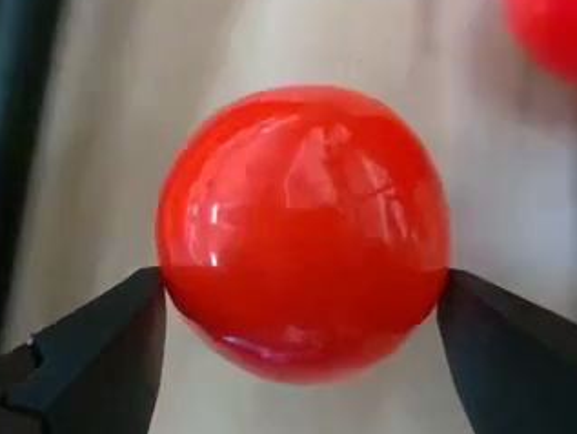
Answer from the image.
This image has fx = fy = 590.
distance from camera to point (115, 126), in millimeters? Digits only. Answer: 146
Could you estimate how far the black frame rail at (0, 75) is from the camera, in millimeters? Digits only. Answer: 139
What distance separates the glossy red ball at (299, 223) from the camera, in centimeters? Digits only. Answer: 9.5
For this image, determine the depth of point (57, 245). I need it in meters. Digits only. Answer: 0.148
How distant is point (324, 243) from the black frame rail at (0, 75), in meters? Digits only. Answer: 0.097
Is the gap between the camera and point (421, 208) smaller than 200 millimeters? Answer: Yes
